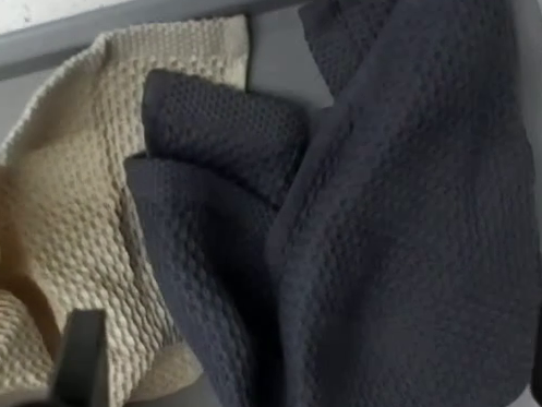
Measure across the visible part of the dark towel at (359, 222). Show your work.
Actual span ≈ 16.4 cm
Edge pixels: (163, 289), (532, 163)
Span in the image = √((532 - 163)² + (289 - 163)²) = 390 px
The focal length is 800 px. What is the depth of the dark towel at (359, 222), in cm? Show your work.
Depth = focal length × actual span / span in the image = 800 × 16.4 / 390 = 33.6 cm
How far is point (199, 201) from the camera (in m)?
0.315
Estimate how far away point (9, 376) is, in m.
0.310
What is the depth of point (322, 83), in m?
0.336
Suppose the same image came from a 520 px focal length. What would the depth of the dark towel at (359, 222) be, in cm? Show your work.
Depth = focal length × actual span / span in the image = 520 × 16.4 / 390 = 21.9 cm
